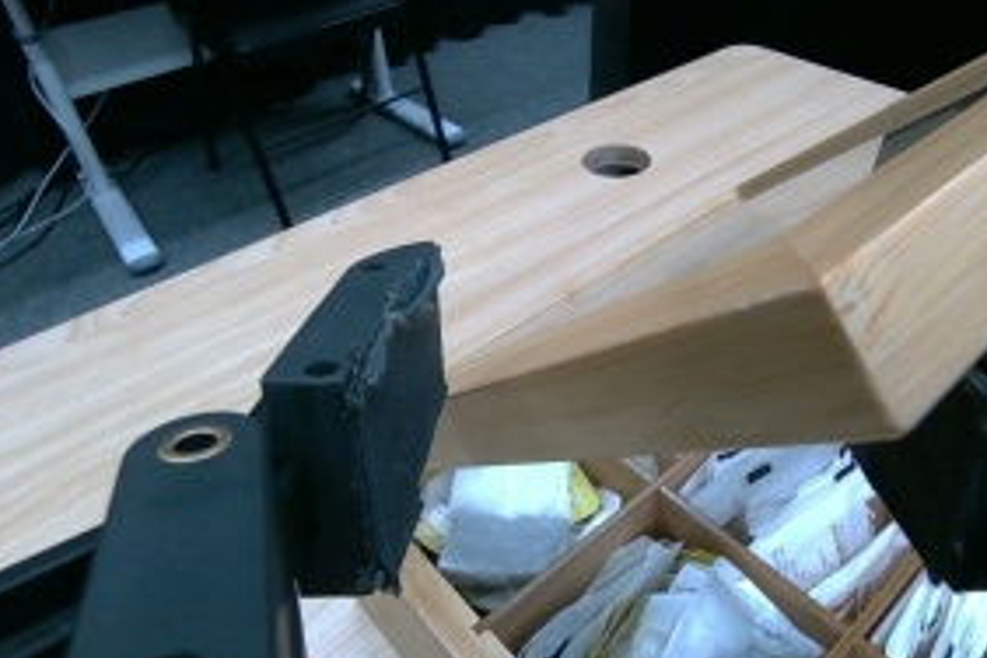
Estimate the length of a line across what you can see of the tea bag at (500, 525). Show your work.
Actual span ≈ 3.7 cm
Opposite edges: (449, 525), (568, 525)
Span in the image = 568 - 449 = 119 px
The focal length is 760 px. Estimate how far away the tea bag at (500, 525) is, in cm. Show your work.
Distance from the camera = focal length * actual span / span in the image = 760 * 3.7 / 119 = 23.6 cm
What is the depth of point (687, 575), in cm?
21.6
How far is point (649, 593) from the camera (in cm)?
21.6
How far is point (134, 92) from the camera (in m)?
1.995
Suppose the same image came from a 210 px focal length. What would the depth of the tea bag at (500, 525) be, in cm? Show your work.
Distance from the camera = focal length * actual span / span in the image = 210 * 3.7 / 119 = 6.5 cm
